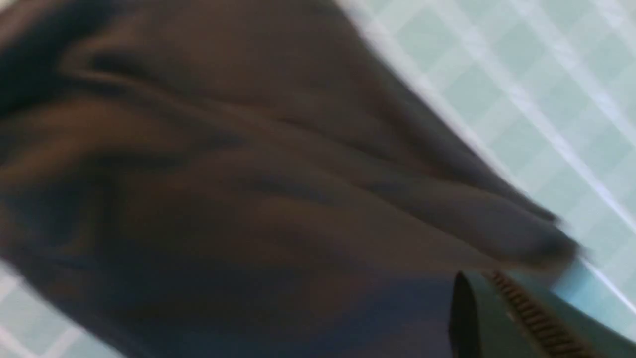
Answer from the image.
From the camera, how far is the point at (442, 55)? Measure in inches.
11.1 inches
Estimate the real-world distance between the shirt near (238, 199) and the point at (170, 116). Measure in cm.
6.0 centimetres
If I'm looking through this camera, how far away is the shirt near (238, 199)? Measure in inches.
10.2 inches
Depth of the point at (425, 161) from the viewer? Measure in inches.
11.3 inches
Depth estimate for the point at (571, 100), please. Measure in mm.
289 millimetres
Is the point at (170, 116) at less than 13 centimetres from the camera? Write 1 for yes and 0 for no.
0
